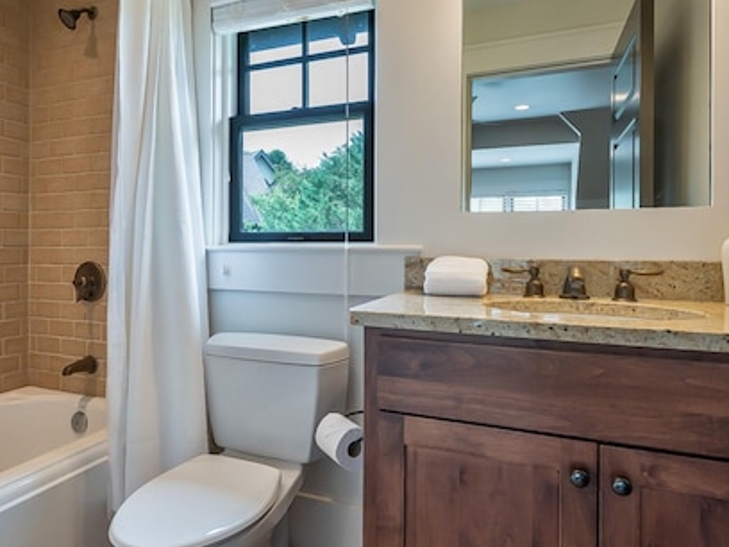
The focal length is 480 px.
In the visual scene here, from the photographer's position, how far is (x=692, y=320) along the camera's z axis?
108cm

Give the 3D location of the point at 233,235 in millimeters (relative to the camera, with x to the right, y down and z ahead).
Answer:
(-541, -159, 1868)

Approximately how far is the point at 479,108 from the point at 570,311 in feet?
2.23

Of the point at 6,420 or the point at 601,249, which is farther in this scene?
the point at 6,420

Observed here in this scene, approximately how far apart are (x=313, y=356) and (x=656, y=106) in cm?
120

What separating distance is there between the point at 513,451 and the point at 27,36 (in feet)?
8.36

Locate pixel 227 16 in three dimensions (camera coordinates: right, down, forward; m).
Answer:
(-0.53, -0.98, 1.70)

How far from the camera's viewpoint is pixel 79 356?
2.01m

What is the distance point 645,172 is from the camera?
1437mm

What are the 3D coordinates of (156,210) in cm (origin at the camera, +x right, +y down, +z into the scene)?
(-71, -22, 152)

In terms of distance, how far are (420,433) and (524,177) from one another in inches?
34.2

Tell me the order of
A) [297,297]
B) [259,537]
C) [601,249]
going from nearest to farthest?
[259,537] < [601,249] < [297,297]

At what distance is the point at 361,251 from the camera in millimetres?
1607

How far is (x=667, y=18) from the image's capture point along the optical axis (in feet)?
4.62

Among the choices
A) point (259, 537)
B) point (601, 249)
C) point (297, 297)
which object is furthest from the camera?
point (297, 297)

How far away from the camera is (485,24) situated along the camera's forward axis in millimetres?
1506

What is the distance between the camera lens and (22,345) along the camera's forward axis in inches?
80.5

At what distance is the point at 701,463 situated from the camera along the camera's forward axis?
0.91 m

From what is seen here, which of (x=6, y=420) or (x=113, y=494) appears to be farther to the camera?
(x=6, y=420)

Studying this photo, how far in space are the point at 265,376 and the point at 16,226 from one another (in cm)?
147

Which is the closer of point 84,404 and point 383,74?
point 383,74

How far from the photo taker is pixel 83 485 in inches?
57.9

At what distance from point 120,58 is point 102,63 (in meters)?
0.57
